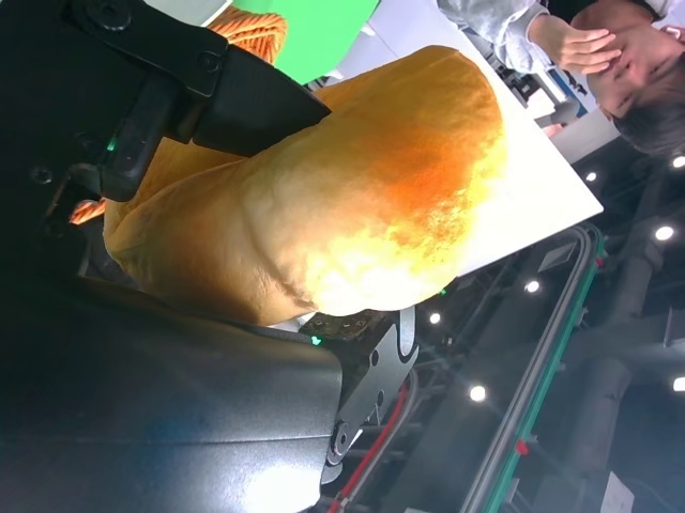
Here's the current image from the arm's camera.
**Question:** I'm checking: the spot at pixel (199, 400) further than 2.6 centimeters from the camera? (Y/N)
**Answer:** Y

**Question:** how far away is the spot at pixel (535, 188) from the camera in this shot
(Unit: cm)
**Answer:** around 221.1 centimeters

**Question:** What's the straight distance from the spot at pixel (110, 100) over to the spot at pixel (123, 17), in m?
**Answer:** around 0.014 meters

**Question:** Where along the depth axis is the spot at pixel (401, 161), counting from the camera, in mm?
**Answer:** around 76 millimeters

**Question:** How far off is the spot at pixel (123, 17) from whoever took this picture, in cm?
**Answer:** around 6.6 centimeters

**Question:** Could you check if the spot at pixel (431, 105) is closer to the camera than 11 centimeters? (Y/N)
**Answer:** Y

